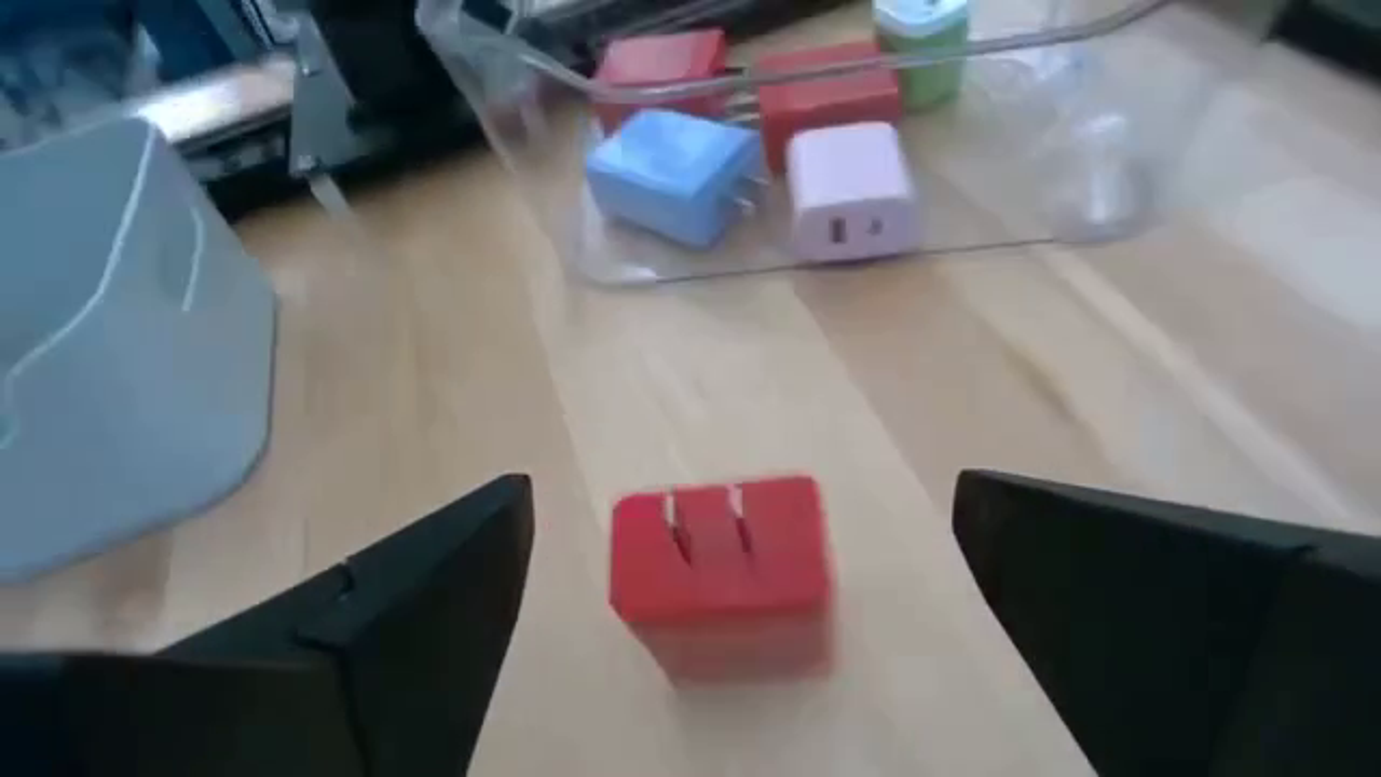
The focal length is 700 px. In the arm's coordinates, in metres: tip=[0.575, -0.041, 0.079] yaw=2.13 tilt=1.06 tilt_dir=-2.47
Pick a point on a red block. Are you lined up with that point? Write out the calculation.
Red block: pixel (719, 555)
Spot straight below the gripper: (782, 603)
Offset right in the image ≈ -0.012 m
Offset up in the image ≈ 0.010 m
Image right, in the arm's axes = (cos(yaw), sin(yaw)) = (cos(2.13), sin(2.13)) = (-0.531, 0.848)
Image up, in the arm's axes = (-sin(yaw), cos(yaw)) = (-0.848, -0.531)
Move = offset right × image right + offset up × image up = -0.012 × (-0.531, 0.848) + 0.010 × (-0.848, -0.531) = (-0.002, -0.015) m
Target = tip + move = (0.575, -0.041) + (-0.002, -0.015) = (0.573, -0.056) m
Distance to move = √((-0.002)² + (-0.015)²) = 0.015 m
Lined up (within 0.02 m)? 0.015 < 0.02, so yes
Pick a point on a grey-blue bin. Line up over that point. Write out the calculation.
Grey-blue bin: pixel (108, 344)
Spot straight below the gripper: (782, 603)
Offset right in the image ≈ -0.182 m
Offset up in the image ≈ 0.079 m
Image right, in the arm's axes = (cos(yaw), sin(yaw)) = (cos(2.13), sin(2.13)) = (-0.531, 0.848)
Image up, in the arm's axes = (-sin(yaw), cos(yaw)) = (-0.848, -0.531)
Move = offset right × image right + offset up × image up = -0.182 × (-0.531, 0.848) + 0.079 × (-0.848, -0.531) = (0.030, -0.196) m
Target = tip + move = (0.575, -0.041) + (0.030, -0.196) = (0.605, -0.237) m
Distance to move = √(0.030² + (-0.196)²) = 0.198 m
Lined up before the move (within 0.02 m)? 0.198 ≥ 0.02, so no
